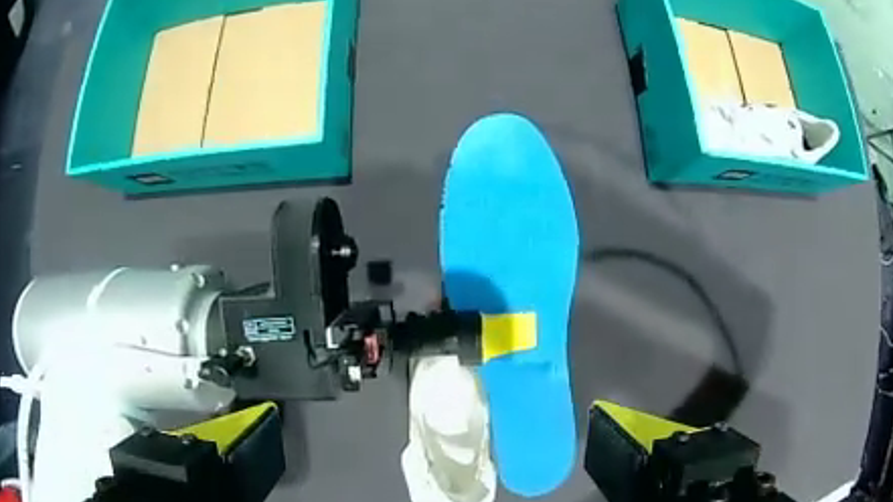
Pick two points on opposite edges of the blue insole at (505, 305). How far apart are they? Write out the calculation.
True span ≈ 7.3 cm
Edge pixels: (452, 305), (570, 305)
Span in pixels = 570 − 452 = 118 px
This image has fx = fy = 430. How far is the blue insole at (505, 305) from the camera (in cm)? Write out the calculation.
Distance = focal length × true span / span in pixels = 430 × 7.3 / 118 = 26.6 cm
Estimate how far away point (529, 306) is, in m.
0.253
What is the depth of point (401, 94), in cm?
54.0
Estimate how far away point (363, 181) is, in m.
0.533
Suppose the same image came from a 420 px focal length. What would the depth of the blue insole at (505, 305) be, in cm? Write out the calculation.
Distance = focal length × true span / span in pixels = 420 × 7.3 / 118 = 26.0 cm
